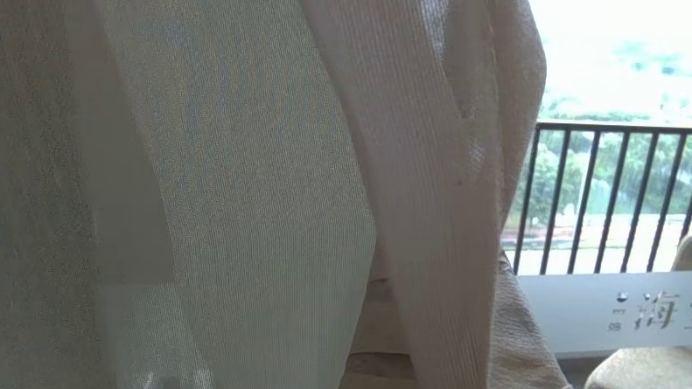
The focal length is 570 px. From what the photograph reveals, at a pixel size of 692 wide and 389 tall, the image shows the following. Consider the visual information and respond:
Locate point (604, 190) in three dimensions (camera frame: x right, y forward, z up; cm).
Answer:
(94.9, 204.2, 1.5)

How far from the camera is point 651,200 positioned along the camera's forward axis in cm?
209.0

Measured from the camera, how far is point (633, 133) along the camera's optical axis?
6.546 ft

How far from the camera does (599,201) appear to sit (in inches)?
80.98

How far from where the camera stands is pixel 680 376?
164.0 centimetres

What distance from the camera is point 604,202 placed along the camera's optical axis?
6.749 ft

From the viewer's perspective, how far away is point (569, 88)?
1.955 m

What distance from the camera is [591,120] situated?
1.986m

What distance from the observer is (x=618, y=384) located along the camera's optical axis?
5.099 feet

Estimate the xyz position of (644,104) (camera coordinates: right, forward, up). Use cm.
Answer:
(106.6, 199.9, 32.0)

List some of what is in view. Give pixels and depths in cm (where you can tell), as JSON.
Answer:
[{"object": "curtains", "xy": [426, 211]}, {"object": "railing", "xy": [637, 186], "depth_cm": 205.7}]
